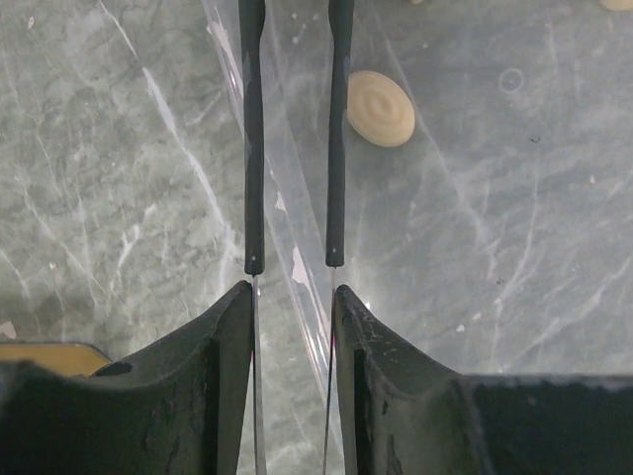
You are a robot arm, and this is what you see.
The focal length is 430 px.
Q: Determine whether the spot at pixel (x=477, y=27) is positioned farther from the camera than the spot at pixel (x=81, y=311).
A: No.
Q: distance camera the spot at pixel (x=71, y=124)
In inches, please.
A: 8.3
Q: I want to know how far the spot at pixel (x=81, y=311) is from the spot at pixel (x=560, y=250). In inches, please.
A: 10.2
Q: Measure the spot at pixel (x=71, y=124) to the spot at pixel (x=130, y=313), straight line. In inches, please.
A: 4.1
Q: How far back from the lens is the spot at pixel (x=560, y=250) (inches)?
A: 8.5
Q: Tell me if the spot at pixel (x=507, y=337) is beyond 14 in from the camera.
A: No.
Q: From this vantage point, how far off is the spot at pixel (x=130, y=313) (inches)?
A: 9.4
